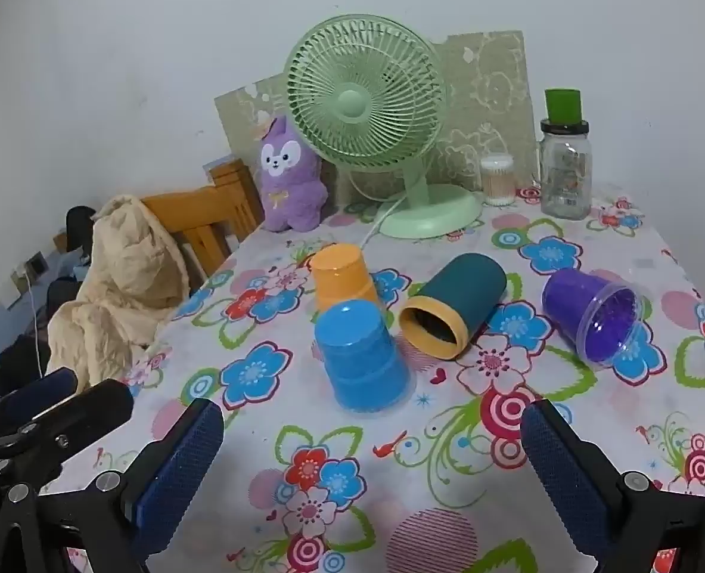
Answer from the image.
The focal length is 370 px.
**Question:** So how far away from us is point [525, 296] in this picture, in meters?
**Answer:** 0.362

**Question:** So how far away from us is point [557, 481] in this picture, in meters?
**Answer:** 0.078

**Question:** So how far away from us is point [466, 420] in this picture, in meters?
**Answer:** 0.263

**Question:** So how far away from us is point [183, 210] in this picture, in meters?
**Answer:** 0.802

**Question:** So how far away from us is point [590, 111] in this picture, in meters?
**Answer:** 0.477

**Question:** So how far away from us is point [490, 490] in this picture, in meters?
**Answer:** 0.209

